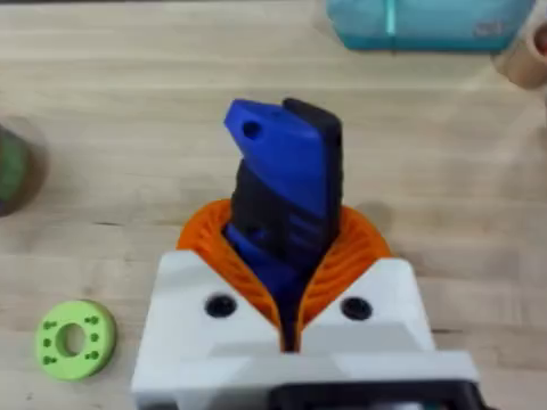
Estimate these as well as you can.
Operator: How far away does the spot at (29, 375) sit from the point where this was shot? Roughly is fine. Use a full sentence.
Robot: The spot at (29, 375) sits 0.53 m from the camera.
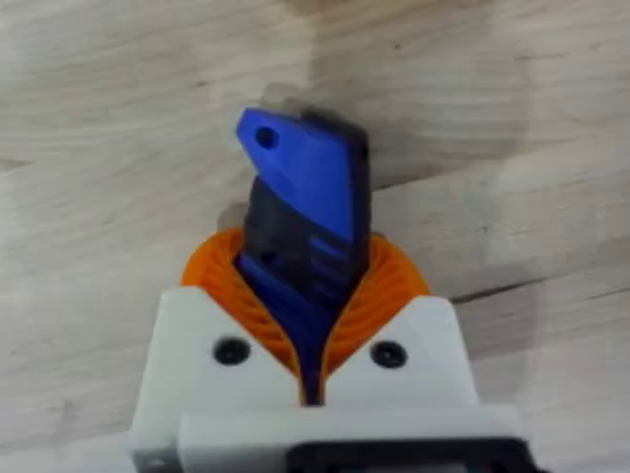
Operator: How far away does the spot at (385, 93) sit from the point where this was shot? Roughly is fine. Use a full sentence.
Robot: The spot at (385, 93) sits 0.18 m from the camera.
